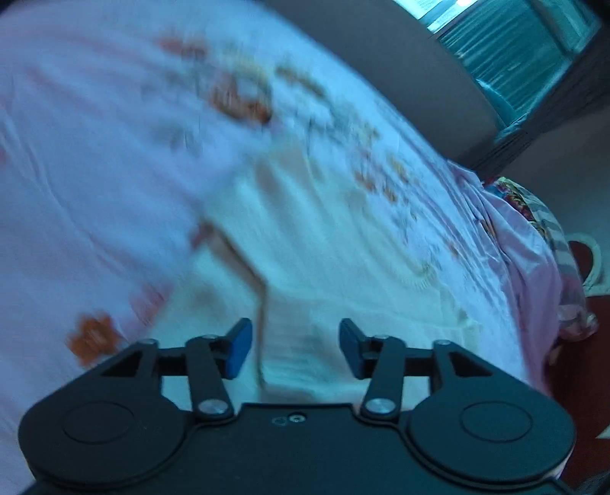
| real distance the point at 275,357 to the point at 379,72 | 179.9 centimetres. |
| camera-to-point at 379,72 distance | 141.2 centimetres. |
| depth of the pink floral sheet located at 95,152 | 17.4 centimetres. |
